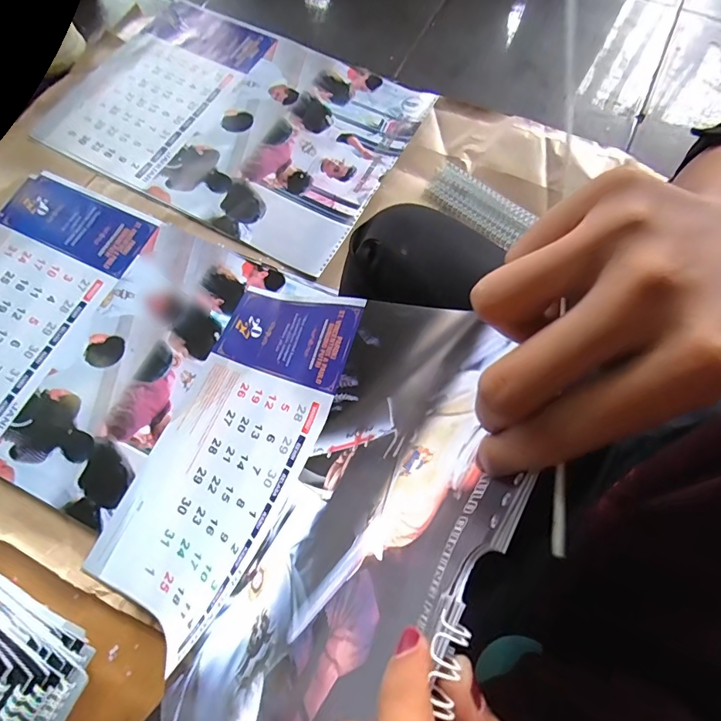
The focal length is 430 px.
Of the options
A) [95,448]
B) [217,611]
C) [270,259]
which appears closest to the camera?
[217,611]

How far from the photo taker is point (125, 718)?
451 mm

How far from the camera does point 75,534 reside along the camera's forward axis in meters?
0.506

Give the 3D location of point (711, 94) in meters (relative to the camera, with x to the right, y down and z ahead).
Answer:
(0.592, -0.449, 0.711)

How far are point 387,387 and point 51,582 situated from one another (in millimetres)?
429

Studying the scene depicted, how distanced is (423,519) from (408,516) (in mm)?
21

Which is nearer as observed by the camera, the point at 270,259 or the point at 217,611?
the point at 217,611

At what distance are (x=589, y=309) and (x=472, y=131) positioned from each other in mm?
670

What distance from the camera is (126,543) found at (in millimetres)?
501

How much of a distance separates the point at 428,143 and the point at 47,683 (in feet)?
2.577

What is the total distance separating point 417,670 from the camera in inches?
4.70

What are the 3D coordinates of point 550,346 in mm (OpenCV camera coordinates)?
(54, -4, 124)

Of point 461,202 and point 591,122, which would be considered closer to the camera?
point 461,202

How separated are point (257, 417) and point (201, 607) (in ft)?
0.622

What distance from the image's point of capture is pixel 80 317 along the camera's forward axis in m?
0.585

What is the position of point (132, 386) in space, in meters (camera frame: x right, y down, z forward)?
(-0.288, 0.032, 0.553)

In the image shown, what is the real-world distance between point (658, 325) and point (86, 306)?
0.660 m

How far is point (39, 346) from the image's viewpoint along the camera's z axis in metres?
0.574

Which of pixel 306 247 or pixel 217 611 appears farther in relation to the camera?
pixel 306 247

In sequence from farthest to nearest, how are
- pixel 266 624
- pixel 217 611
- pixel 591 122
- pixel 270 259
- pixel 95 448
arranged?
pixel 591 122
pixel 270 259
pixel 95 448
pixel 217 611
pixel 266 624

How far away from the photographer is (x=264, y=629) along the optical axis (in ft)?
1.019

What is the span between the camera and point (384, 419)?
37.4 cm

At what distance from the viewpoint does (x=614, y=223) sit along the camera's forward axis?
0.123m
